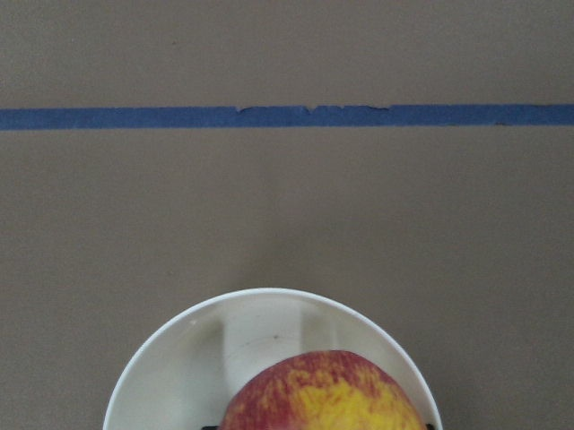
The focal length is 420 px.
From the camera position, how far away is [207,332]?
7.19 inches

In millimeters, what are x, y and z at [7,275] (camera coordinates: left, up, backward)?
(128, -27, -191)

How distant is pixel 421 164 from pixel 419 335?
0.254 feet

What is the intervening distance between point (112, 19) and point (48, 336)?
148 mm

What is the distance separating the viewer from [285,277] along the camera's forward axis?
0.621 ft

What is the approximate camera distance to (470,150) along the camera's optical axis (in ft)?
0.618

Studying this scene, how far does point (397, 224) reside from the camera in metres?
0.189

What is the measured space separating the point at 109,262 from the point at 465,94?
0.178 metres

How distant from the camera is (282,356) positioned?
186 millimetres

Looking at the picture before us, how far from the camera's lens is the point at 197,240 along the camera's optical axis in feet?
0.622

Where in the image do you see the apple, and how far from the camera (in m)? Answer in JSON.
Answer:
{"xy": [323, 394], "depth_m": 0.132}

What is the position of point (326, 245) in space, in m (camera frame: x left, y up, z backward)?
(-0.017, -0.013, -0.189)

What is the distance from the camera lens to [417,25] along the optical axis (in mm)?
188

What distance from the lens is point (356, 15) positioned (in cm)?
18.8

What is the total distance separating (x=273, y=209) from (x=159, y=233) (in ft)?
0.175

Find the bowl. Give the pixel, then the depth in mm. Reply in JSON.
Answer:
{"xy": [179, 358], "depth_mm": 178}
